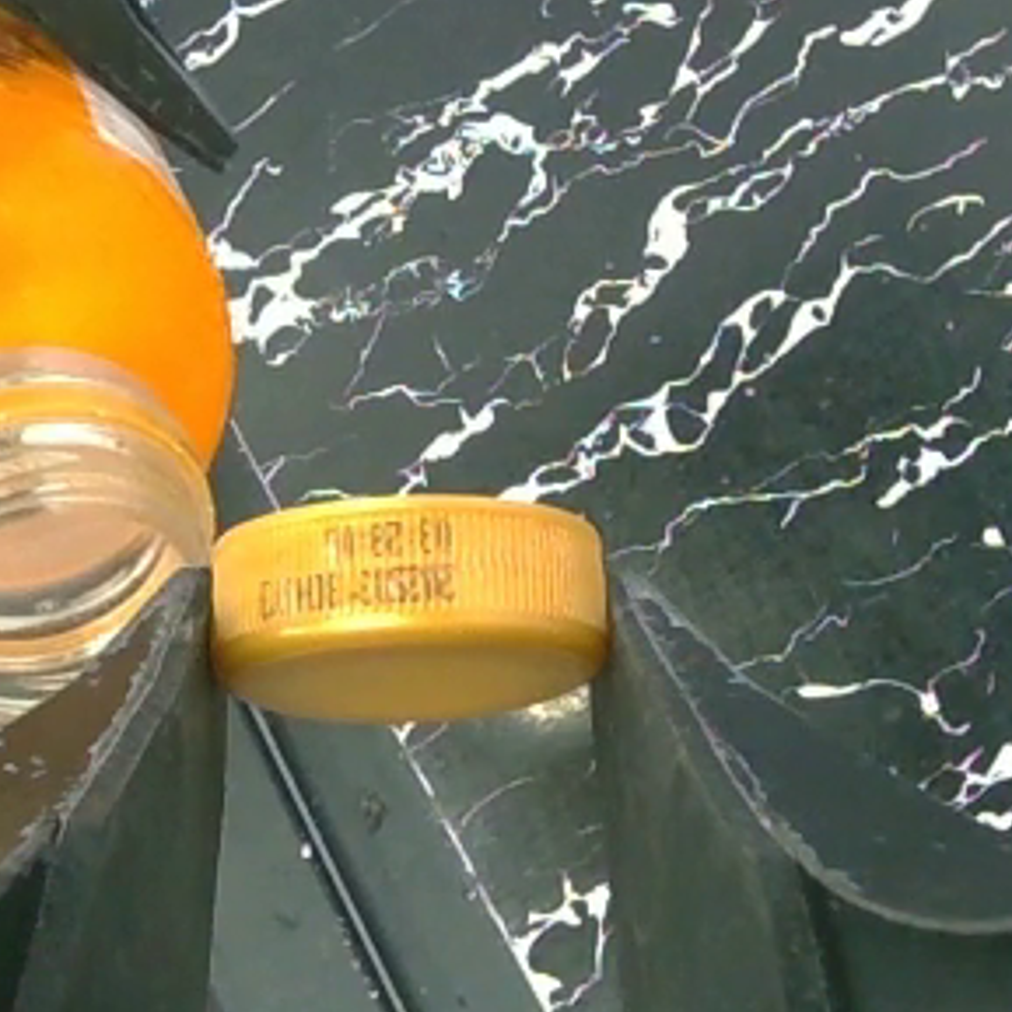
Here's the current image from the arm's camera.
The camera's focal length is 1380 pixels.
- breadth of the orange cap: 4 centimetres
